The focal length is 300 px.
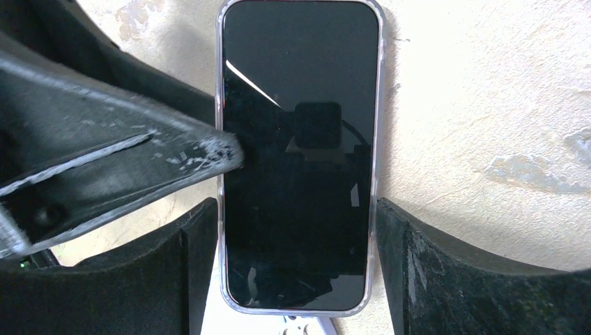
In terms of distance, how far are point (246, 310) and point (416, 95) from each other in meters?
0.13

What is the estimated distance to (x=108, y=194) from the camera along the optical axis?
0.11 m

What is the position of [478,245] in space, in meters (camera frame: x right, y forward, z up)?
(0.079, 0.134, -0.032)

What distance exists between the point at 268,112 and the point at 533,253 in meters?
0.13

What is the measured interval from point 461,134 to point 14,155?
169 mm

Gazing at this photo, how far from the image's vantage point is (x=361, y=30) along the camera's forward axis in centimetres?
13.1

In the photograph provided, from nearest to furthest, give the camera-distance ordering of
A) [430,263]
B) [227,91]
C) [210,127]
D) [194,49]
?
[430,263] → [210,127] → [227,91] → [194,49]

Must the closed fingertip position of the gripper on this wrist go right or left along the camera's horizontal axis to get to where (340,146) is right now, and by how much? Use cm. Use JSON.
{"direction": "right", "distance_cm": 2.0}

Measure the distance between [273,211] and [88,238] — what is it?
272 mm

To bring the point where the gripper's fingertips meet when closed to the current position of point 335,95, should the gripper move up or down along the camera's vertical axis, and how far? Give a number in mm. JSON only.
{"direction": "up", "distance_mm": 49}

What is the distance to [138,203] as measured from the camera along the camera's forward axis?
11.4 cm

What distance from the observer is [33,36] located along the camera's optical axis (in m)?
0.13

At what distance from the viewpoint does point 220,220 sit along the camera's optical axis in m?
0.14

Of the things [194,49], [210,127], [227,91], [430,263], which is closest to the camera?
[430,263]

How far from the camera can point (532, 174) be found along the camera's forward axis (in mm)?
120

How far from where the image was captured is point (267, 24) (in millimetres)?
133

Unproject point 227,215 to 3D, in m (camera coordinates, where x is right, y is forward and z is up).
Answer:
(-0.035, 0.143, -0.020)

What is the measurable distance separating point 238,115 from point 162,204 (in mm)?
139

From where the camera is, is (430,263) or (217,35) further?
(217,35)

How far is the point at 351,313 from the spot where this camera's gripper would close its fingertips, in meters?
0.06

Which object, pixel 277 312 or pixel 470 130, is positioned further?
pixel 277 312

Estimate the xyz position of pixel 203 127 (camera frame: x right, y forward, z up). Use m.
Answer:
(-0.037, 0.114, 0.017)

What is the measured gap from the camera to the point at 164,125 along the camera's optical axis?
0.11 metres

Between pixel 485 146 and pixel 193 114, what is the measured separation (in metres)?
0.15

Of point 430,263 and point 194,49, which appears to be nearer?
point 430,263

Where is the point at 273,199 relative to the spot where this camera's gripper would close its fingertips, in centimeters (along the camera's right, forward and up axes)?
(-1.1, -0.7, 0.2)

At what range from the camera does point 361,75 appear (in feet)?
0.44
